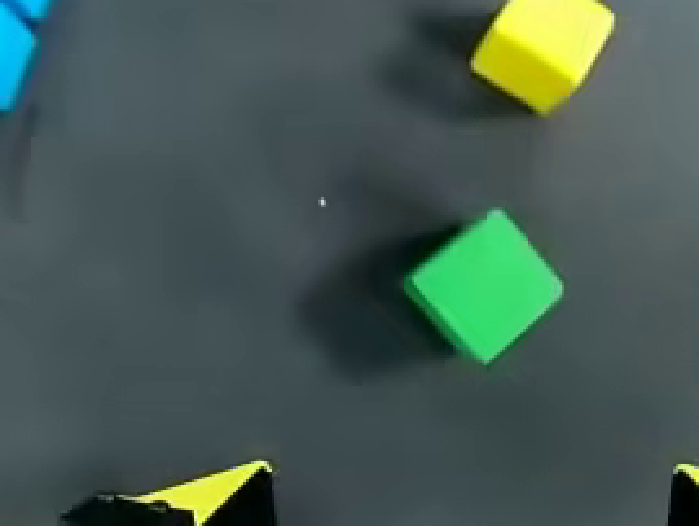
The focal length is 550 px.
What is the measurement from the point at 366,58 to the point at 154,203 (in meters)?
0.082

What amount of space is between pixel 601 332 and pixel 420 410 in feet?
0.214

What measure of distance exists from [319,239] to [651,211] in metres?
0.113

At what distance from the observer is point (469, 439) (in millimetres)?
162

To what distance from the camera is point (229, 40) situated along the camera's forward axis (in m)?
0.169

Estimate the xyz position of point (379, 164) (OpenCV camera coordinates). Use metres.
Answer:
(0.009, -0.030, 0.167)

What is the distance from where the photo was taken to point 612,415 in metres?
0.163

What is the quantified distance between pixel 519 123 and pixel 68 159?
0.497 ft

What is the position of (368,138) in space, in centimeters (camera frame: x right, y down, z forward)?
(0.5, -3.9, 16.7)

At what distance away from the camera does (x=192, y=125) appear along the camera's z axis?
0.166m

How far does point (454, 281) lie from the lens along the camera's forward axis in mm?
135

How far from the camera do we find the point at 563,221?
0.167 m

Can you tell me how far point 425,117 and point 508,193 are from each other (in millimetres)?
36

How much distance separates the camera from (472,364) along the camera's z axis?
0.536 feet

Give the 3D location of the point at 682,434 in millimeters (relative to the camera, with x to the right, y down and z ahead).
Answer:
(117, 63, 163)

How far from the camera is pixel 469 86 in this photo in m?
0.169

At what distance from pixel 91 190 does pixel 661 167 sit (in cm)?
19.6

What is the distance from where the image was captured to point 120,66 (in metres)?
0.168
